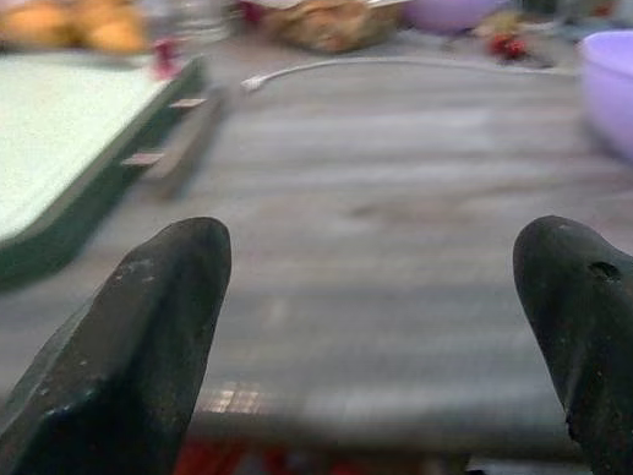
I'm trying to figure out if point (x=141, y=300) or point (x=289, y=69) is closer to the camera. Which? Return JSON.
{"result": "point (x=141, y=300)"}

Along the viewing direction, how far away is point (x=405, y=261)? (Unit: mm) Return JSON.
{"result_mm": 214}

Could you check which is nearer to the camera, point (x=337, y=45) or point (x=322, y=216)? Return JSON.
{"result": "point (x=322, y=216)"}

In this picture, how far from the camera is point (x=593, y=214)? (Unit: mm) Return JSON.
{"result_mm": 244}

How far is point (x=500, y=48) from where the picture was taken? (Unit: mm) Return JSON.
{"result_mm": 480}

Taking depth into account, what's the distance between point (x=593, y=214) and point (x=500, y=48)? (Unit: mm) Return JSON.
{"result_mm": 300}

